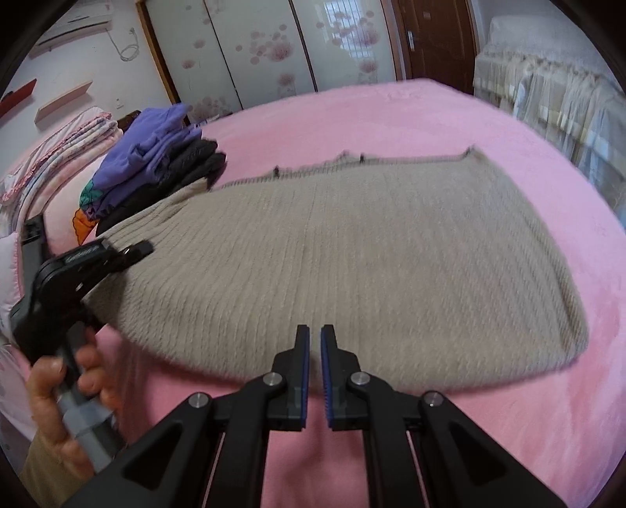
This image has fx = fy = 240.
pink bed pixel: column 430, row 117
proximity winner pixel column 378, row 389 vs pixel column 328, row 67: pixel column 378, row 389
